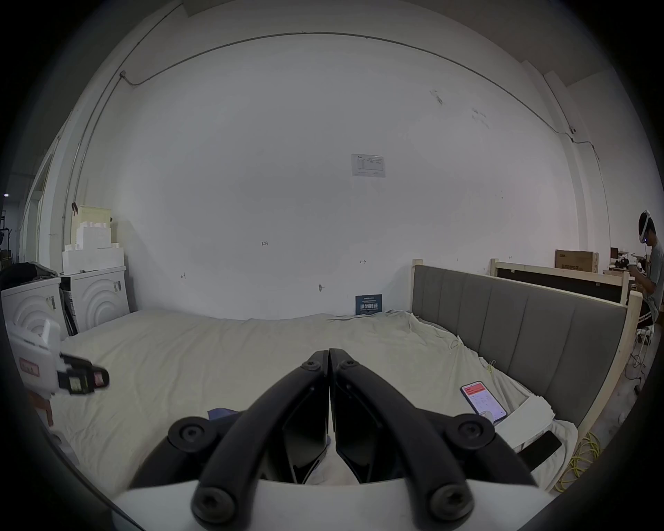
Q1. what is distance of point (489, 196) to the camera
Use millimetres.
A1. 1256 millimetres

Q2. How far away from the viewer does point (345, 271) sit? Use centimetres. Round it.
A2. 121 centimetres

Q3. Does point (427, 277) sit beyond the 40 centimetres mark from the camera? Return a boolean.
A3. True

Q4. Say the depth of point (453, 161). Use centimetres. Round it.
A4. 121 centimetres

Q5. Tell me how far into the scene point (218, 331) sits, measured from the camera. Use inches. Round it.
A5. 35 inches

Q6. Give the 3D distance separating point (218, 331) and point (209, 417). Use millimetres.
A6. 624 millimetres

